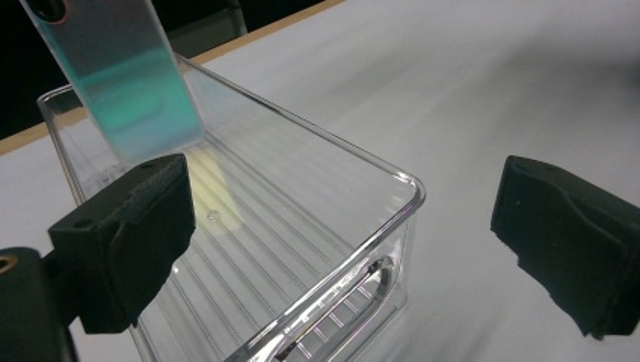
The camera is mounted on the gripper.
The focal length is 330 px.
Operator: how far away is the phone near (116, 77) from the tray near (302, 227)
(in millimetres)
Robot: about 176 millimetres
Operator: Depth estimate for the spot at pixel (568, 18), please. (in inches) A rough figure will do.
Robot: about 15 inches
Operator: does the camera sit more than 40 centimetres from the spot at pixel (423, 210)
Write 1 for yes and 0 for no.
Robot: 0
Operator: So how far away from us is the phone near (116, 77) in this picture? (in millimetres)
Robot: about 239 millimetres
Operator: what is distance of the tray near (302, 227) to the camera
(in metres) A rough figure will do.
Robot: about 0.21 metres
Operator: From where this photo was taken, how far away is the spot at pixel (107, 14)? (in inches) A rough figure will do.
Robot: about 9 inches
